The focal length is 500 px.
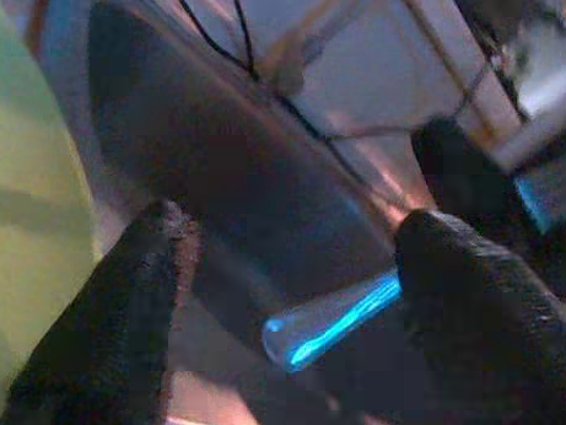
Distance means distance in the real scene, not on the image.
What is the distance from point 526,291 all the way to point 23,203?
116 mm

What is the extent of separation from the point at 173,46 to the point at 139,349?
1.295 ft

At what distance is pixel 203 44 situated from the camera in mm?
472

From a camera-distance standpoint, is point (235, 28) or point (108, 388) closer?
point (108, 388)

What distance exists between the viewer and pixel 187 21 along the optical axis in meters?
0.479

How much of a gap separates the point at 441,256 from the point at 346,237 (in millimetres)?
516

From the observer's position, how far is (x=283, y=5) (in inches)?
20.38

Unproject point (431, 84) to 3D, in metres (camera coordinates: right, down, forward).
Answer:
(0.190, -0.165, 0.645)

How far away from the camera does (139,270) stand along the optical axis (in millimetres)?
74

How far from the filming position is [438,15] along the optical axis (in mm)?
563

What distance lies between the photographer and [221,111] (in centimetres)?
48.2

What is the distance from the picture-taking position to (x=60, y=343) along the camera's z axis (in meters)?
0.064

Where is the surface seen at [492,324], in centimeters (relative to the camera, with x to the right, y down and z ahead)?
(2.9, 1.6, 7.2)

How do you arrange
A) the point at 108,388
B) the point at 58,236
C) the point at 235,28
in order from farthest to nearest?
the point at 235,28, the point at 58,236, the point at 108,388

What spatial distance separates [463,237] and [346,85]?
0.549 metres

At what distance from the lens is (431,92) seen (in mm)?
655

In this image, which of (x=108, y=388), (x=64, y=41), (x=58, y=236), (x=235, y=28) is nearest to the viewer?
(x=108, y=388)

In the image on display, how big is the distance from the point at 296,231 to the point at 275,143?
12.2 cm

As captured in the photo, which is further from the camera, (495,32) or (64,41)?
(495,32)

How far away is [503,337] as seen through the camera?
0.070 metres

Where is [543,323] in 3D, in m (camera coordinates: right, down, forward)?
(0.034, 0.015, 0.068)

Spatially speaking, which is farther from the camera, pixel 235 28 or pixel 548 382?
pixel 235 28

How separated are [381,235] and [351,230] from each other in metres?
0.036
